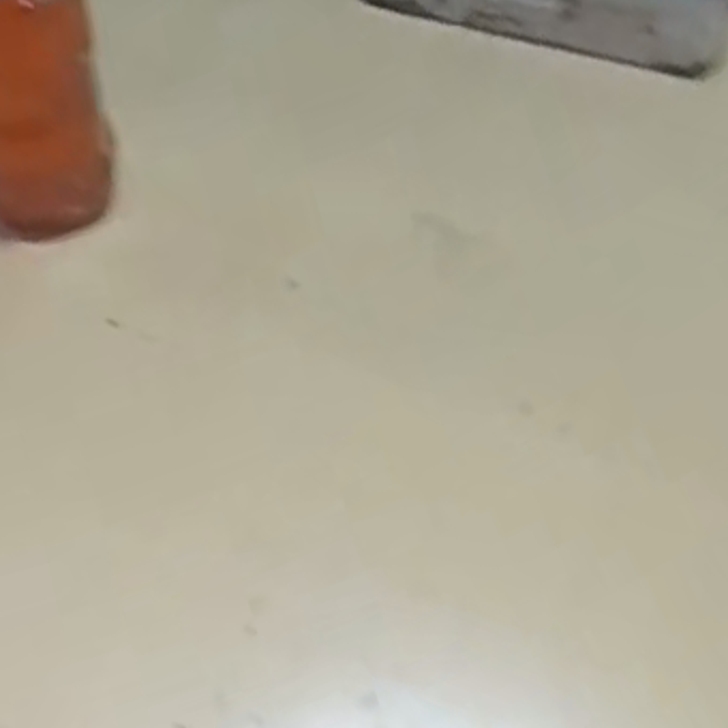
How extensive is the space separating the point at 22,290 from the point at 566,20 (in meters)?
0.321

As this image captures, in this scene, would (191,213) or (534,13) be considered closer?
(191,213)

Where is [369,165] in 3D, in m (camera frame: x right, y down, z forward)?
(0.003, -0.099, 0.597)

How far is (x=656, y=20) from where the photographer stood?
64.3 centimetres

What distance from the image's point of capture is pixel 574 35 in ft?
2.128

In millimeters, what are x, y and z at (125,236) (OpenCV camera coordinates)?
(-114, -61, 569)

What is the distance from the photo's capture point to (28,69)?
511 mm

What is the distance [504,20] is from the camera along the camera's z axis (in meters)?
0.656

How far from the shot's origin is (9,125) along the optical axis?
537 mm

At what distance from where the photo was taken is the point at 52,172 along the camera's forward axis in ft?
1.864

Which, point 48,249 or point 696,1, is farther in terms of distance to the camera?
point 696,1

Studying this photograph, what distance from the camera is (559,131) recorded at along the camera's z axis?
2.055 ft

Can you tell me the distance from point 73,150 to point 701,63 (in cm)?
33.8

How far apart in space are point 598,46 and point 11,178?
318mm

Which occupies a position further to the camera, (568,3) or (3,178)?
(568,3)

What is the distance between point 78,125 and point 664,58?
316 mm

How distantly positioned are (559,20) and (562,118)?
0.060 metres

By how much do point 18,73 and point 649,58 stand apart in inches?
13.27

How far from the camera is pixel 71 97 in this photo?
53.1cm

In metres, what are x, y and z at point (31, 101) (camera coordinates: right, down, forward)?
(-0.149, -0.117, 0.528)

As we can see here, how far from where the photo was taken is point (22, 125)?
1.767 feet
